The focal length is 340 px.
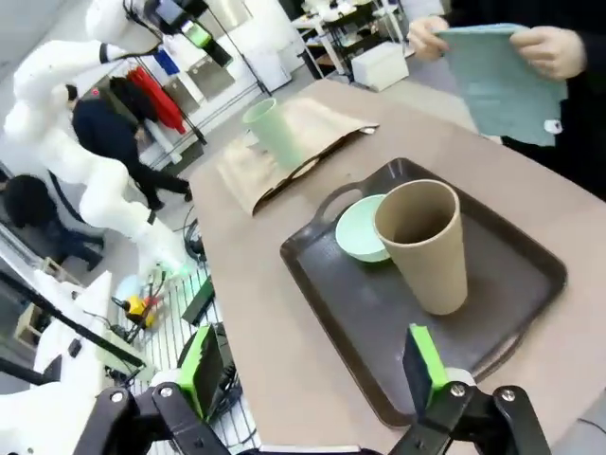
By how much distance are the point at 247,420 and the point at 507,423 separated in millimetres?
635

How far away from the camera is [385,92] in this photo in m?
2.653

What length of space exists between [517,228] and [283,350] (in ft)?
1.228

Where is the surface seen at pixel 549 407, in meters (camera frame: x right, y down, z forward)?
(0.257, 0.182, 0.266)

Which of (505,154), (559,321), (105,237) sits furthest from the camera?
(105,237)

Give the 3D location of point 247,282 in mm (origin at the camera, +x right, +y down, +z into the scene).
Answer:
(-112, 89, 635)

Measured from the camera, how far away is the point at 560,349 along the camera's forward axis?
0.976ft

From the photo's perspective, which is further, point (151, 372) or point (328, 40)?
point (328, 40)

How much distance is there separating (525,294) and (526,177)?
0.213 meters

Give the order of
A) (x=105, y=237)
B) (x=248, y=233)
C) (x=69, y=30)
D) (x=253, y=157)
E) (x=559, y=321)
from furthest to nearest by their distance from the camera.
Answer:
(x=105, y=237), (x=69, y=30), (x=253, y=157), (x=248, y=233), (x=559, y=321)

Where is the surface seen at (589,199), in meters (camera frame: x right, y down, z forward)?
(0.414, -0.053, 0.380)

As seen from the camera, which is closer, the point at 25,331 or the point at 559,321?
the point at 559,321

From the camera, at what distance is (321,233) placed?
611mm

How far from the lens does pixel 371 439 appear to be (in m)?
0.348

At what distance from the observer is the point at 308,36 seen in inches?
126.94

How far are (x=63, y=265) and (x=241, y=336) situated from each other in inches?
194.22

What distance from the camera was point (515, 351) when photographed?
12.87 inches

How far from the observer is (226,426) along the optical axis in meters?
0.612

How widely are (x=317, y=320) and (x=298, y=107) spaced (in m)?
0.721

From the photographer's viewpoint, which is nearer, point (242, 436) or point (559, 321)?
point (559, 321)

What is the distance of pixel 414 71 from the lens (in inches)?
105.72

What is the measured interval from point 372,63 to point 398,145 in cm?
224.4

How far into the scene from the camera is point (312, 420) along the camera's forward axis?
400mm
